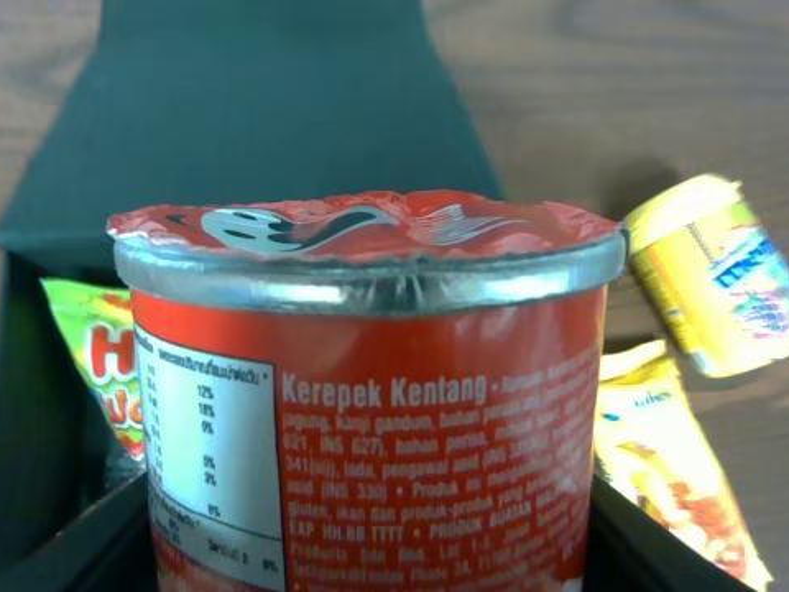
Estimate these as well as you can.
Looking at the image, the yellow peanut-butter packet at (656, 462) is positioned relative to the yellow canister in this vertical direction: down.
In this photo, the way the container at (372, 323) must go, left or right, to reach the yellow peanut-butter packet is right.
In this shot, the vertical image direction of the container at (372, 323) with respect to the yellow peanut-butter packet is up.
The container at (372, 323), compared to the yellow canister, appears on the left side in the image.
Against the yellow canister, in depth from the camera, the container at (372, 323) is closer.
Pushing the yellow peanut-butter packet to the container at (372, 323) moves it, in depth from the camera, closer
